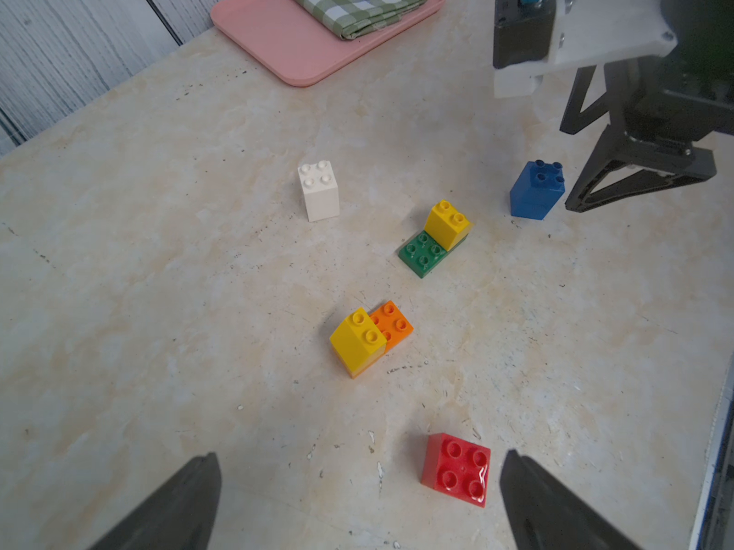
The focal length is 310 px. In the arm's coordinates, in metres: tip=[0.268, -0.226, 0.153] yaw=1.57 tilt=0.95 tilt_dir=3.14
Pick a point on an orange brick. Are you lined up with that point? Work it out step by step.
Orange brick: pixel (388, 317)
Going straight down, the gripper lands at: (347, 458)
Offset right in the picture ≈ 0.033 m
Offset up in the picture ≈ 0.096 m
Picture right, in the arm's axes = (cos(yaw), sin(yaw)) = (cos(1.57), sin(1.57)) = (0.001, 1.000)
Picture up, in the arm's axes = (-sin(yaw), cos(yaw)) = (-1.000, 0.001)
Move = offset right × picture right + offset up × picture up = 0.033 × (0.001, 1.000) + 0.096 × (-1.000, 0.001) = (-0.096, 0.033) m
New position = tip + move = (0.268, -0.226) + (-0.096, 0.033) = (0.172, -0.193) m
Distance to move = √((-0.096)² + 0.033²) = 0.102 m
Lined up (within 0.02 m)? 0.102 ≥ 0.02, so no
